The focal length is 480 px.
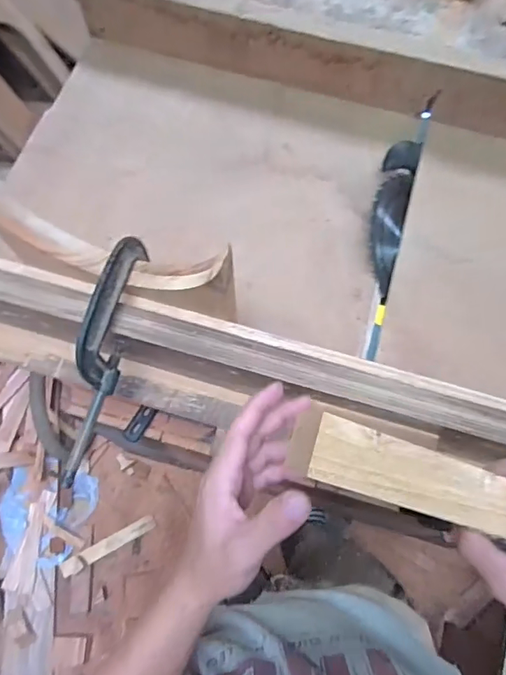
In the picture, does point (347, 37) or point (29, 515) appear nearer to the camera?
point (347, 37)

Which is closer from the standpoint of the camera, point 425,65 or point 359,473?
point 359,473

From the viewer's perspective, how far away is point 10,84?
1.966 m

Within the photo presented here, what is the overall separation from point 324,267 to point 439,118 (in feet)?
1.191

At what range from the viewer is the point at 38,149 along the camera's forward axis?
2.522ft

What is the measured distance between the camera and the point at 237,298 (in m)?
0.657

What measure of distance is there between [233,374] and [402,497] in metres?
0.283

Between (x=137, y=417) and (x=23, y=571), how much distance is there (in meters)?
0.779

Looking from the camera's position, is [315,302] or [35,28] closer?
[315,302]

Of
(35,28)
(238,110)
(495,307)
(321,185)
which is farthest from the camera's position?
(35,28)

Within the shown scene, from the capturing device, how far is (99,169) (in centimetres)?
76.4

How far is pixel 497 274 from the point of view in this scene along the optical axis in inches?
26.91

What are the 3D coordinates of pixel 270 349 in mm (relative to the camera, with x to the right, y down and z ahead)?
(21, 15, 534)

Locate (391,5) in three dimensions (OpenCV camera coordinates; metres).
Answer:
(0.280, -0.662, 0.989)

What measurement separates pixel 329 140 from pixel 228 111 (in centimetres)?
17.6

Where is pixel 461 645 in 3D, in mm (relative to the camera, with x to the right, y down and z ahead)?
(586, 865, 1293)

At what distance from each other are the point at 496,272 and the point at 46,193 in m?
0.668

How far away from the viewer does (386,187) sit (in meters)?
0.730

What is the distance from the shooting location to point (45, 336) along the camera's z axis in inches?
24.84

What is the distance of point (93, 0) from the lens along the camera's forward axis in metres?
0.800

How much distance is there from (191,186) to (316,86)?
0.867 ft

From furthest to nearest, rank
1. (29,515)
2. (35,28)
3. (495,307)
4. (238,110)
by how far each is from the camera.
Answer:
(35,28), (29,515), (238,110), (495,307)

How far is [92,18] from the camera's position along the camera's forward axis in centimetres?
82.7
